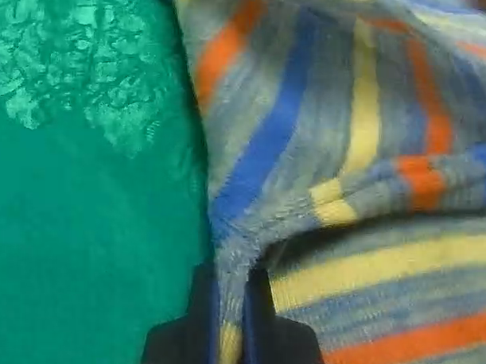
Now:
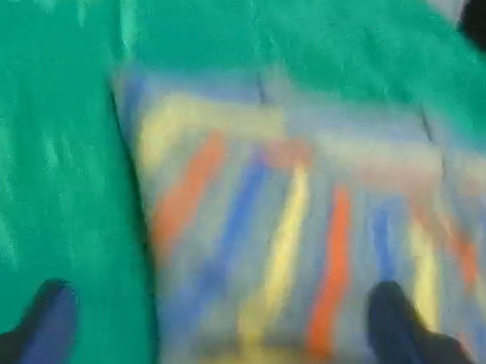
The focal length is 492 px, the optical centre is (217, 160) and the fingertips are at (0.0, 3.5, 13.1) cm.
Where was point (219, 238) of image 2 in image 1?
[278, 92]
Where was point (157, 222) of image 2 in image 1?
[200, 81]
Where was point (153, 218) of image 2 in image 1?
[196, 77]
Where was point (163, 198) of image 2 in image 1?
[207, 48]
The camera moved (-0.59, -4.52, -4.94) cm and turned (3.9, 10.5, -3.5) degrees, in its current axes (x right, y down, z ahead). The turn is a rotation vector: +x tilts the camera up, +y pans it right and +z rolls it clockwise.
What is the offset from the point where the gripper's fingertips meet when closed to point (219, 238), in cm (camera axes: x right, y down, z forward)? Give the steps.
Same point in image 1: (278, 92)
Lens distortion: small
Corrected for the turn = (278, 92) rotated by (-3.9, -10.5, 3.5) degrees = (190, 127)
Parallax in y = 127 - 238 = -111 px
Pixels from centre = 127 - 160 = -33 px
Depth = (focal length · move down - pixels from centre · move ahead) / parallax = (492 · (-4.52) - (-33) · (-4.94)) / (-111) = (-2223.84 - 163.02) / (-111) = -2386.86 / (-111) = 21.5 cm
Right of the camera = (x - centre x) · depth / focal length = (219 - 217) · 21.5 / 492 = 0.1 cm
Down from the camera = (y - centre y) · depth / focal length = (238 - 160) · 21.5 / 492 = 3.4 cm
From the fingertips = (right, down, depth) - fingertips = (0.1, 3.4, 21.5) - (0.0, 3.5, 13.1) = (0.1, -0.1, 8.4) cm
Is that point where the fingertips would close? no
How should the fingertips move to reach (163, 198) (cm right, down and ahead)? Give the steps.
Same point in image 1: (207, 48)
Lens distortion: small
Corrected for the turn = (207, 48) rotated by (-3.9, -10.5, 3.5) degrees = (122, 78)
Parallax in y = 78 - 198 = -120 px
Pixels from centre = 78 - 160 = -82 px
Depth = (focal length · move down - pixels from centre · move ahead) / parallax = (492 · (-4.52) - (-82) · (-4.94)) / (-120) = (-2223.84 - 405.08) / (-120) = -2628.92 / (-120) = 21.9 cm
Right of the camera = (x - centre x) · depth / focal length = (163 - 217) · 21.9 / 492 = -2.4 cm
Down from the camera = (y - centre y) · depth / focal length = (198 - 160) · 21.9 / 492 = 1.7 cm
From the fingertips = (right, down, depth) - fingertips = (-2.4, 1.7, 21.9) - (0.0, 3.5, 13.1) = (-2.4, -1.8, 8.8) cm
Is that point where the fingertips would close? no
